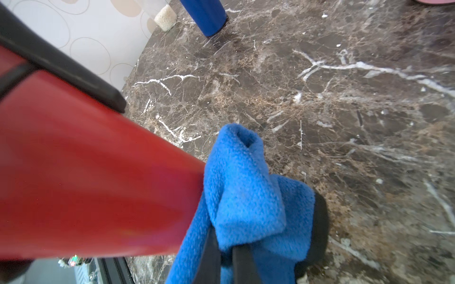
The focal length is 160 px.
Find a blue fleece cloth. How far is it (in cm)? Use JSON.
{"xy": [258, 206], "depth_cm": 6.8}
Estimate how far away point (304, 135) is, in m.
0.187
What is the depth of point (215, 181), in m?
0.081
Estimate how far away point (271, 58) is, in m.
0.249
